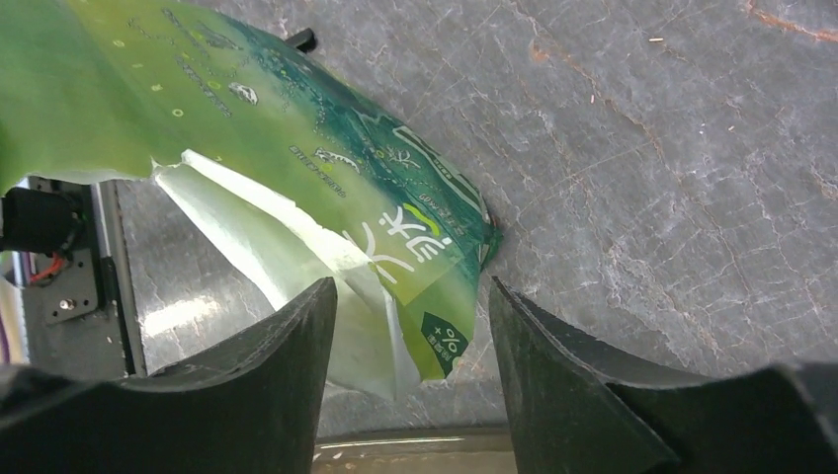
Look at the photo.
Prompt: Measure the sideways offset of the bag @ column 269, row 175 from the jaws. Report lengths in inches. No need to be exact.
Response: Maybe 2 in left.

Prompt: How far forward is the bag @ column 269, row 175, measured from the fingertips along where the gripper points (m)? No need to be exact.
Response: The bag @ column 269, row 175 is 0.03 m ahead.

